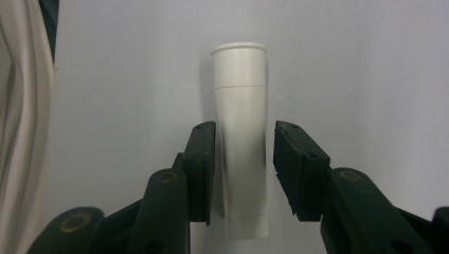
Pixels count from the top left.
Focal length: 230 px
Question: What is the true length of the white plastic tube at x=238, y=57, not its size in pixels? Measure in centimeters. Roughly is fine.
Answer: about 8cm

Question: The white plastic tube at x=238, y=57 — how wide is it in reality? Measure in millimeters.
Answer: about 17mm

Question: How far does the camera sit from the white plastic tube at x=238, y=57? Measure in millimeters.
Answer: about 101mm

